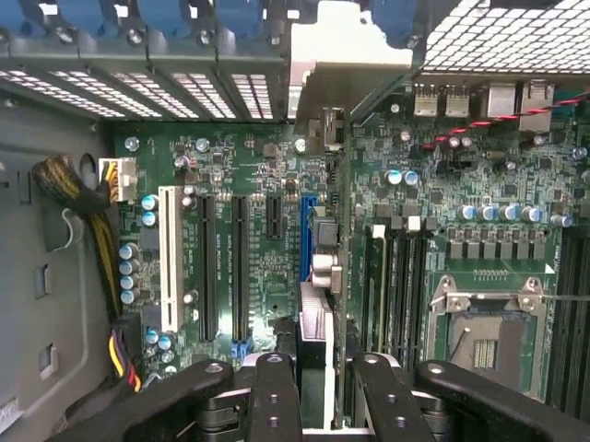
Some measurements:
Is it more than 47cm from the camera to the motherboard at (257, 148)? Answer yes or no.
No.
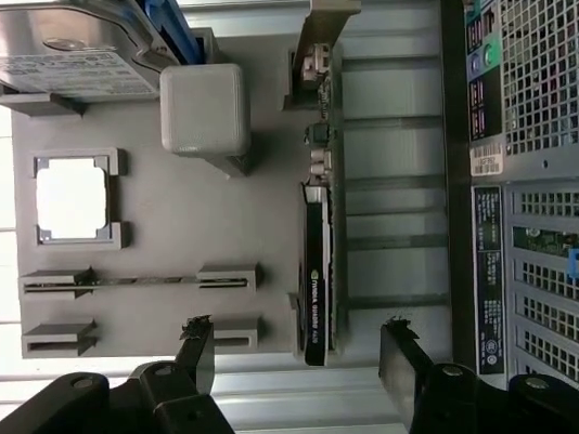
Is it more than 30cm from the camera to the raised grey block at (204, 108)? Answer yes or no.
No.
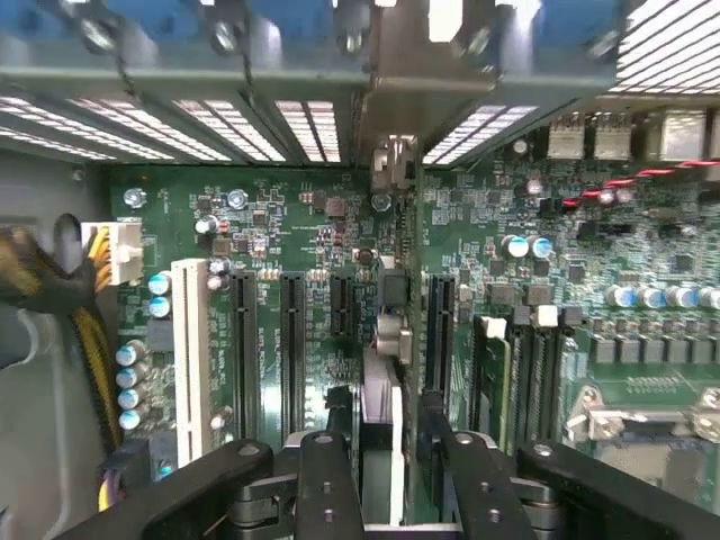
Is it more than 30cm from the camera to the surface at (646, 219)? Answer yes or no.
No.
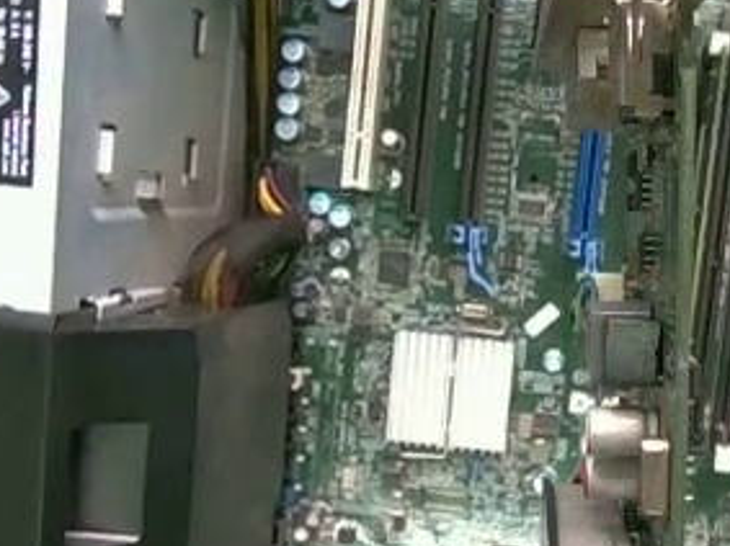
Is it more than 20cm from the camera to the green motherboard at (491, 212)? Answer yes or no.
Yes.
